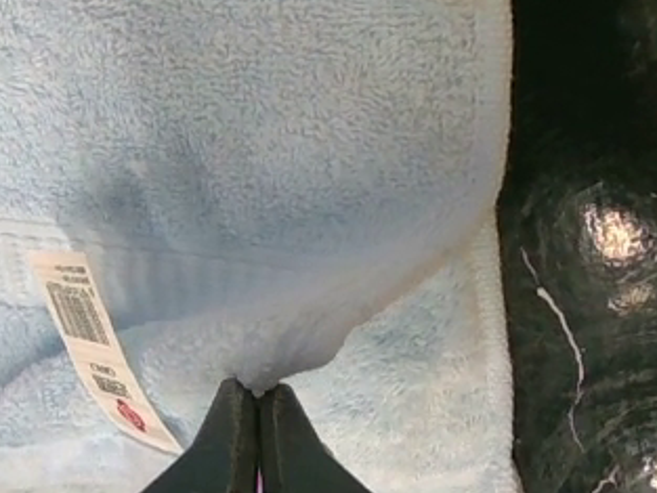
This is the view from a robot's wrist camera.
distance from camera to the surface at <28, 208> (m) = 0.19
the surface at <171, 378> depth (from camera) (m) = 0.18
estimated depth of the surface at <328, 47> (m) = 0.16
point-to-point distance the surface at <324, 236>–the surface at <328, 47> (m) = 0.04
